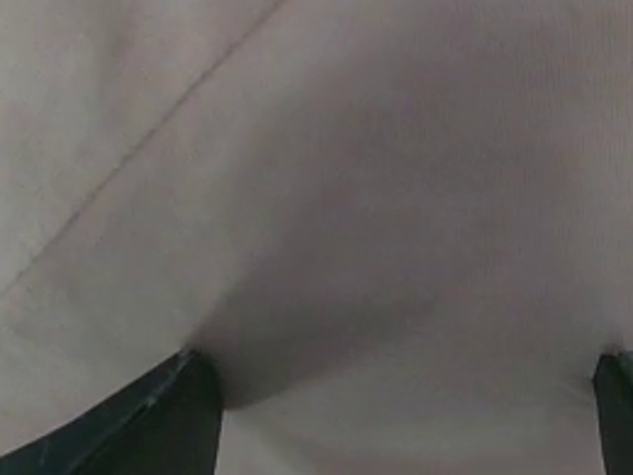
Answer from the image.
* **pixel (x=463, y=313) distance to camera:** 6 in
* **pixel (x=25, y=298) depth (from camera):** 6 in
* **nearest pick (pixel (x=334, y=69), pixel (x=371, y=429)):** pixel (x=334, y=69)
